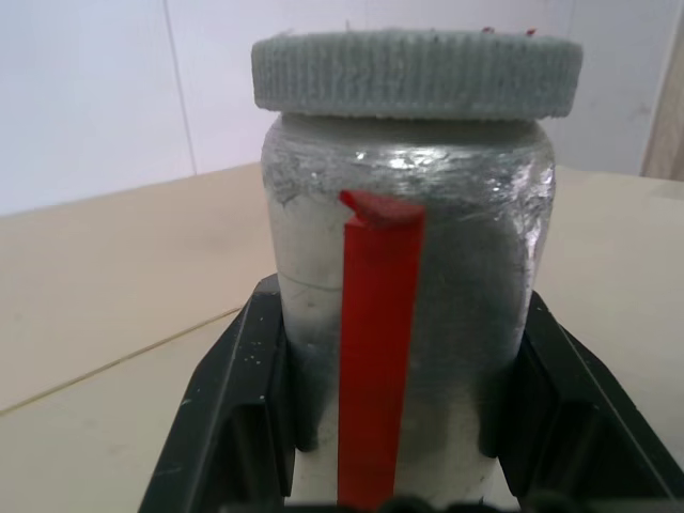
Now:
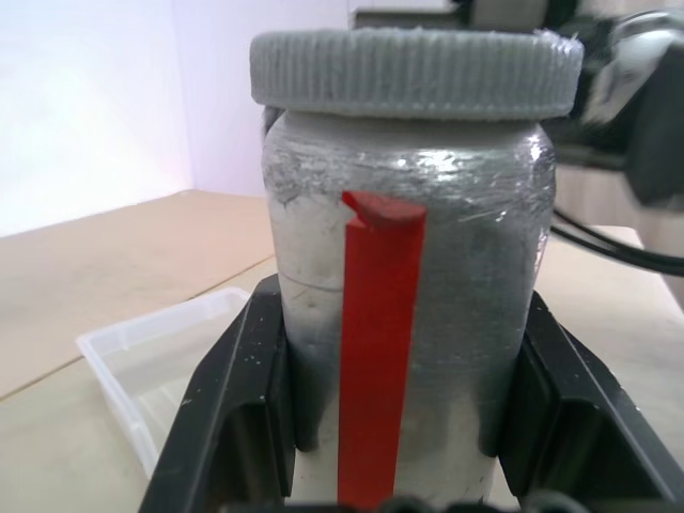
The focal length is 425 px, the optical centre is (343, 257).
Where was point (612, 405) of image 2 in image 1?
on the gripper
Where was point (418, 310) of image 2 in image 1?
moved
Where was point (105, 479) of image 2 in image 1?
hidden
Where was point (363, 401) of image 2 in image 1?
moved
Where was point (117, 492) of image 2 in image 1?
hidden
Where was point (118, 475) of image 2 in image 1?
hidden
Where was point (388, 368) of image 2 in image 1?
moved
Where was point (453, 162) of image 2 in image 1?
moved
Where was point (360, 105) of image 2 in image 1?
moved
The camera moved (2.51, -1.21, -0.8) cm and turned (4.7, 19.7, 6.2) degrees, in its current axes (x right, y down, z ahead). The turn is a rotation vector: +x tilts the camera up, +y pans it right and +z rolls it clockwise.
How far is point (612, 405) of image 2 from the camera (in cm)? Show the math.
Same point in image 1: it moves with the camera, so can't triangulate
Depth by eye ≈ 5.8 cm
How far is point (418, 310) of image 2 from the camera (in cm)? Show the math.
Same point in image 1: it moved, so can't triangulate
Depth by eye ≈ 5.8 cm
